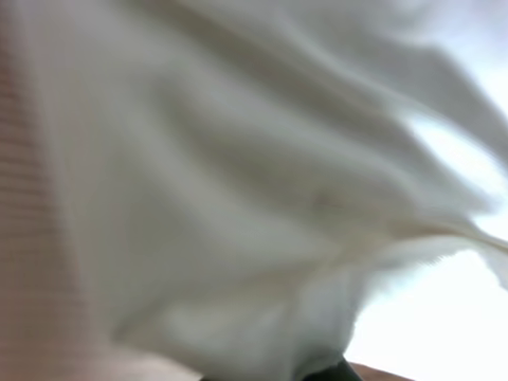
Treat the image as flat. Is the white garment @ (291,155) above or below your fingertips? above
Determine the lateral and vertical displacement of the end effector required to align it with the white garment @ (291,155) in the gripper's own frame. 0.4 cm right and 3.7 cm up
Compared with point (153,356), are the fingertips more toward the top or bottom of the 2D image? top
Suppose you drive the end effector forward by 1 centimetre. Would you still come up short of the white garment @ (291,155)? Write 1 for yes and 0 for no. 1
